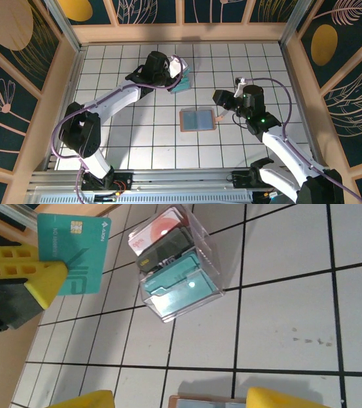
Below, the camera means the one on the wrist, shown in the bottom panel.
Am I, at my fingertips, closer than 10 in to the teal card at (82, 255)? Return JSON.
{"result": true}
